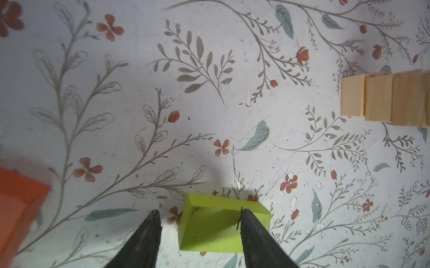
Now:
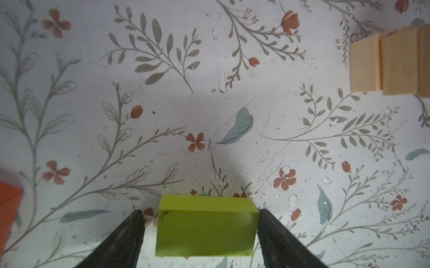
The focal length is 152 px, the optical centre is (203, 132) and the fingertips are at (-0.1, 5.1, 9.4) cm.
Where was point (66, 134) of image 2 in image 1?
[104, 132]
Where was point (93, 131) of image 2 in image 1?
[131, 131]
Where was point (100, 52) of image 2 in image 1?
[147, 59]
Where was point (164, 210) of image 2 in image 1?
[195, 206]
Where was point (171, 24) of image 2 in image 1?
[212, 44]
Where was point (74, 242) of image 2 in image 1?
[96, 241]
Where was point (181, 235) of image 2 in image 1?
[207, 231]
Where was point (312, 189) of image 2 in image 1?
[309, 192]
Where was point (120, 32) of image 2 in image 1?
[168, 44]
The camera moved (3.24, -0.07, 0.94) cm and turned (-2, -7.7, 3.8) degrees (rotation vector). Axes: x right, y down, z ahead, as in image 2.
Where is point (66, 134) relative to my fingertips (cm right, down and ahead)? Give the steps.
In image 1: (104, 132)
Lens distortion: small
Without the rotation = (104, 132) rotated by (2, 7.7, -3.8) degrees = (131, 132)
Shift in x = 131 - 66 = 65 px
Pixels from centre = 131 - 203 = -72 px
Depth = (focal length × move right - pixels from centre × move ahead) / shift = (152 × 3.24 - (-72) × 0.94) / 65 = (492.48 - (-67.68)) / 65 = 560.16 / 65 = 8.6 cm
Right of the camera = (x - centre x) × depth / focal length = (66 - 203) × 8.6 / 152 = -7.8 cm
Down from the camera = (y - centre y) × depth / focal length = (134 - 132) × 8.6 / 152 = 0.1 cm
From the fingertips = (right, down, depth) - fingertips = (-7.8, 0.1, 8.6) - (-0.1, 5.1, 9.4) = (-7.7, -5.0, -0.8) cm
Between the fingers? no
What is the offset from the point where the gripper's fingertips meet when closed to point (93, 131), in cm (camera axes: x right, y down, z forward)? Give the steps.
In image 1: (131, 131)
Lens distortion: small
Without the rotation = (131, 131) rotated by (2, 7.7, -3.8) degrees = (155, 130)
Shift in x = 155 - 93 = 62 px
Pixels from centre = 155 - 203 = -48 px
Depth = (focal length × move right - pixels from centre × move ahead) / shift = (152 × 3.24 - (-48) × 0.94) / 62 = (492.48 - (-45.12)) / 62 = 537.6 / 62 = 8.7 cm
Right of the camera = (x - centre x) × depth / focal length = (93 - 203) × 8.7 / 152 = -6.3 cm
Down from the camera = (y - centre y) × depth / focal length = (131 - 132) × 8.7 / 152 = -0.1 cm
From the fingertips = (right, down, depth) - fingertips = (-6.3, -0.1, 8.7) - (-0.1, 5.1, 9.4) = (-6.2, -5.2, -0.7) cm
Between the fingers? no
